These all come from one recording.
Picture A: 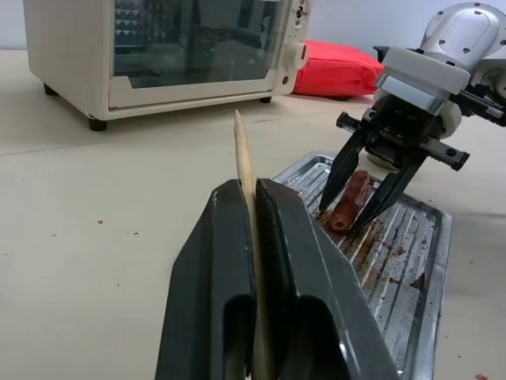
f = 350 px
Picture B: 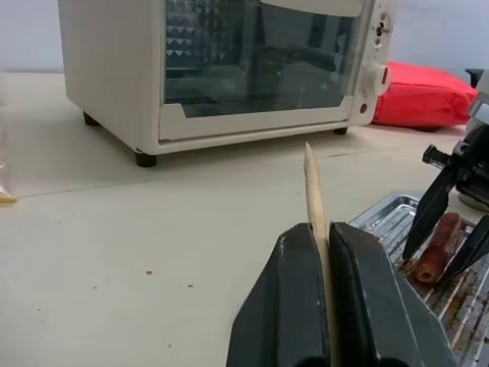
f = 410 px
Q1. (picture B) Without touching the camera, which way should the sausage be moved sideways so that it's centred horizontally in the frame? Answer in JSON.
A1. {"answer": "left"}

